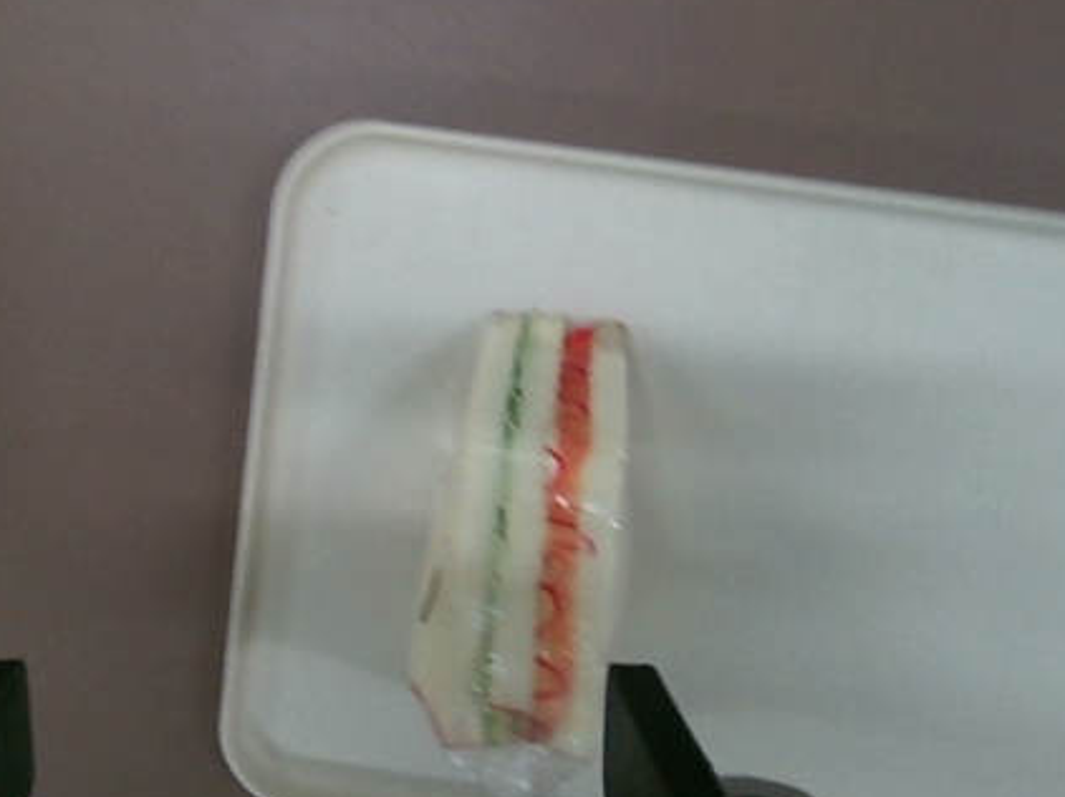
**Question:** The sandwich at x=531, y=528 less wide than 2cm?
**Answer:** No.

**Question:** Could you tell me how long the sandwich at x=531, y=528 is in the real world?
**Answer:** 15.0cm.

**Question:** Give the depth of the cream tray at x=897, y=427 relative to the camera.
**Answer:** 34.1cm.

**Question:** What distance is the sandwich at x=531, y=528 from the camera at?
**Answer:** 29.7cm.

